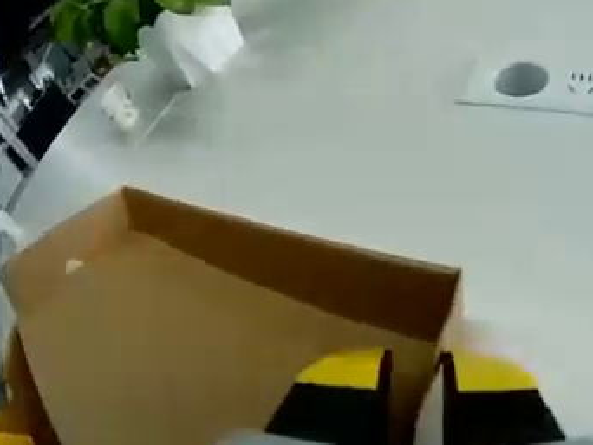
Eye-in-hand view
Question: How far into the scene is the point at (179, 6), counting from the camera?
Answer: Depth: 36.6 cm.

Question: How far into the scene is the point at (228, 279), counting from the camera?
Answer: Depth: 21.5 cm.

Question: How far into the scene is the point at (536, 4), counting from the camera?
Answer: Depth: 24.5 cm.

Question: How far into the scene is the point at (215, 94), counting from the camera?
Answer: Depth: 45.4 cm.

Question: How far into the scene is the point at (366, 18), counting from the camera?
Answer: Depth: 37.7 cm.

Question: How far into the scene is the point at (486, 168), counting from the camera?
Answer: Depth: 18.7 cm.

